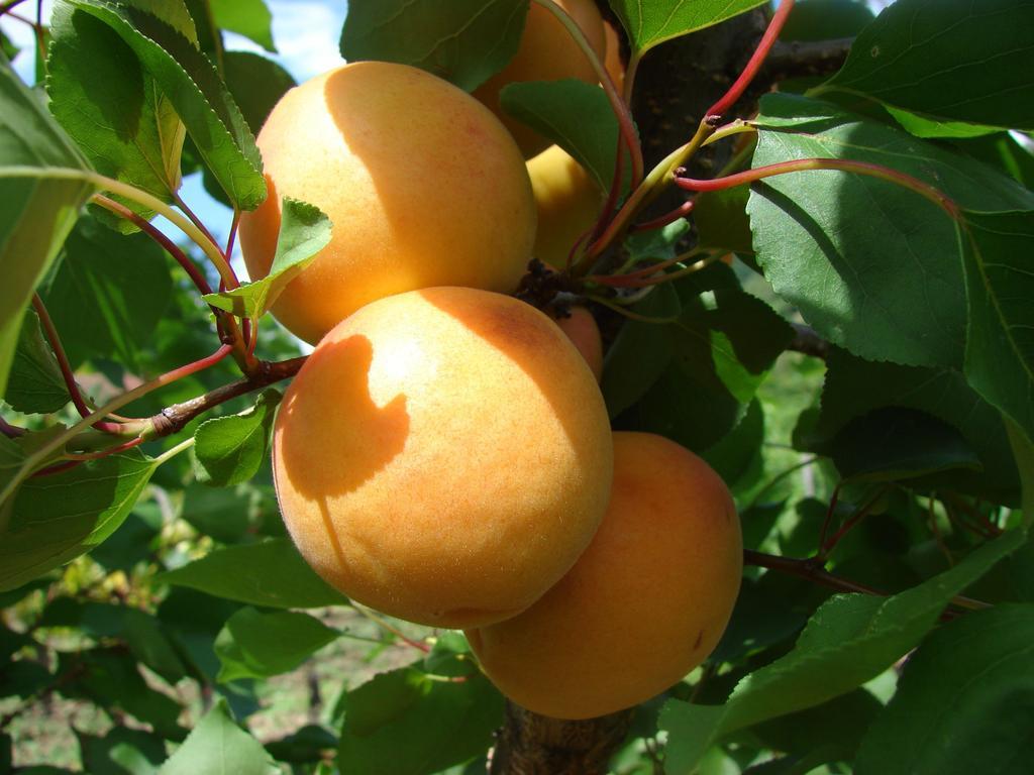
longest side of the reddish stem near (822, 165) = 42 millimeters
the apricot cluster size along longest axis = 108 millimeters
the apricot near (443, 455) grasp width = 49 millimeters
